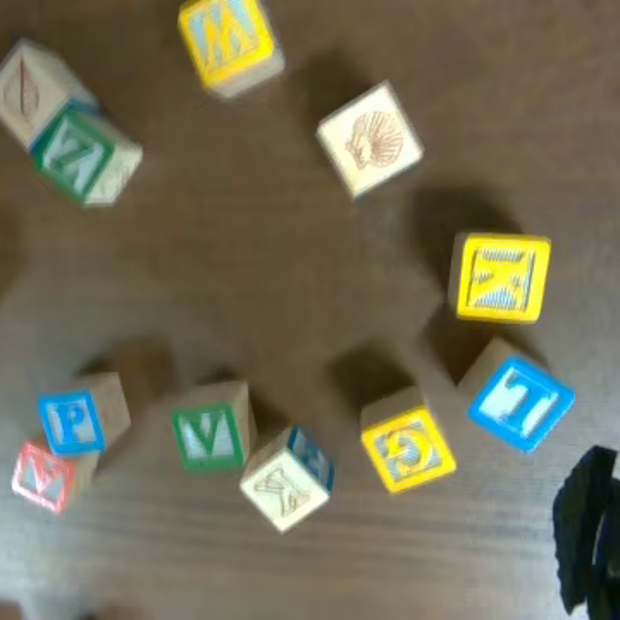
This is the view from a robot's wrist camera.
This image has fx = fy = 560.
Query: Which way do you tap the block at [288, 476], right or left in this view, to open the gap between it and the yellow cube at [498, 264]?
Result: Left.
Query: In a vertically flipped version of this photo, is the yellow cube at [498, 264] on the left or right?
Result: Right.
